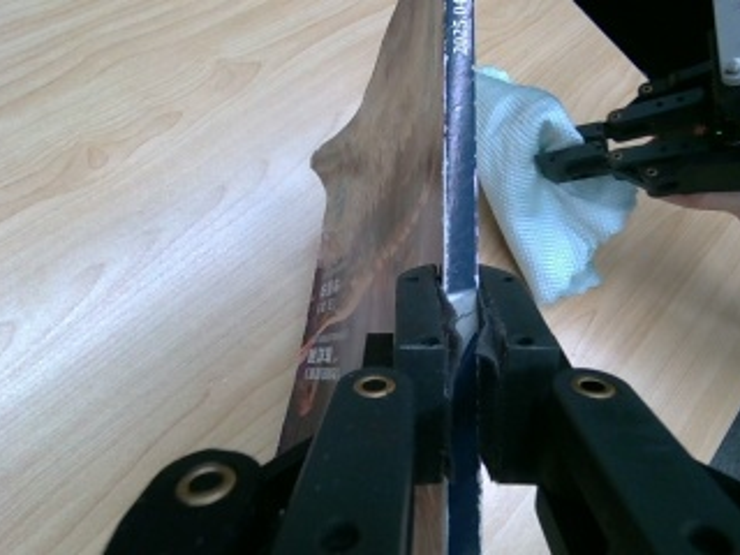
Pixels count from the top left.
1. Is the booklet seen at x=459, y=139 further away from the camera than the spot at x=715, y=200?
No.
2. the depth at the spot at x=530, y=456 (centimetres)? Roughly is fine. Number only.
8
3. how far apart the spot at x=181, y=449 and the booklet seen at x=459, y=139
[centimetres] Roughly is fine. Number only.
24
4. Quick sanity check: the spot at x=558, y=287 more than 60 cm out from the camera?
No.
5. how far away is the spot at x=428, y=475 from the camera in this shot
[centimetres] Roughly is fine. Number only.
8
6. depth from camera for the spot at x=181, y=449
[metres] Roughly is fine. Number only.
0.27
